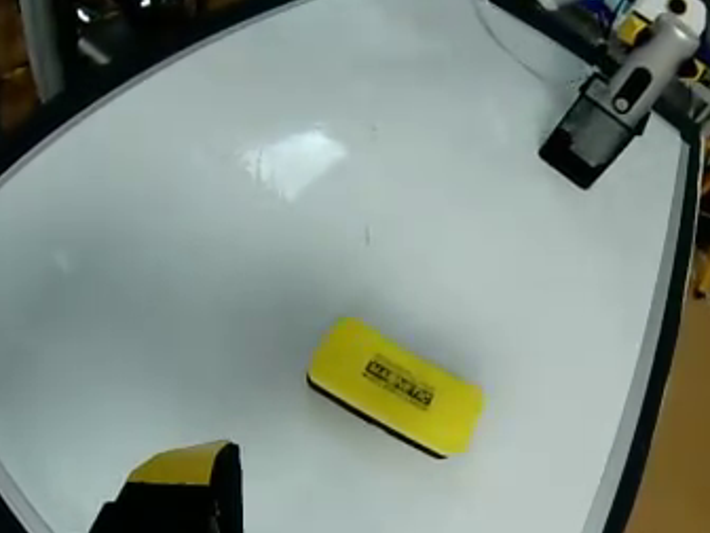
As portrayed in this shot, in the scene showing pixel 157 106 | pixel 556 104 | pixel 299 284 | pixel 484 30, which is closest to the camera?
pixel 299 284

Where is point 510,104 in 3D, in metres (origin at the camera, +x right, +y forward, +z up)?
(0.180, 0.493, 0.199)

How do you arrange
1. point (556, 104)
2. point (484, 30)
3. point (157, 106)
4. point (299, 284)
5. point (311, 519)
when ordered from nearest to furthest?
point (311, 519), point (299, 284), point (157, 106), point (556, 104), point (484, 30)

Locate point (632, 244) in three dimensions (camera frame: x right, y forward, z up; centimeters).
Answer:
(29.3, 40.7, 2.4)

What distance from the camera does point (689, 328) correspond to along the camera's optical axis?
4.334 ft

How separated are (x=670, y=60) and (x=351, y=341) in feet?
1.200

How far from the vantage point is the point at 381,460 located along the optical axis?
0.882ft

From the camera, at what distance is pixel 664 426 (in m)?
1.109

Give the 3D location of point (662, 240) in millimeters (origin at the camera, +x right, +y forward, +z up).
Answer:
(347, 420, 31)

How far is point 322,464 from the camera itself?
0.863ft

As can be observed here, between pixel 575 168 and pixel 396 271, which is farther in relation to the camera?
pixel 575 168

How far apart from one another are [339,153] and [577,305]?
0.255m

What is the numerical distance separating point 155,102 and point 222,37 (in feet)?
0.433

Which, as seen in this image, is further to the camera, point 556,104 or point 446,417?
point 556,104

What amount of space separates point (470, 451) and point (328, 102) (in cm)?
34.6

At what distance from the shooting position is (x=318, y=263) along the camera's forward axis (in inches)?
13.29

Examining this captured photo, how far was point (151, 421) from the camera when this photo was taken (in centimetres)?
25.8

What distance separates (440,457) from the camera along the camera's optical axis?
265 millimetres

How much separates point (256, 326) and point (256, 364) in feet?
0.088

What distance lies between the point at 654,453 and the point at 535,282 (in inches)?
45.87

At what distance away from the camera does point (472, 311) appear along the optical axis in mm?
336

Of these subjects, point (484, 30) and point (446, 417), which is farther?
point (484, 30)

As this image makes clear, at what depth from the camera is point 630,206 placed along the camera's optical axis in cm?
44.0
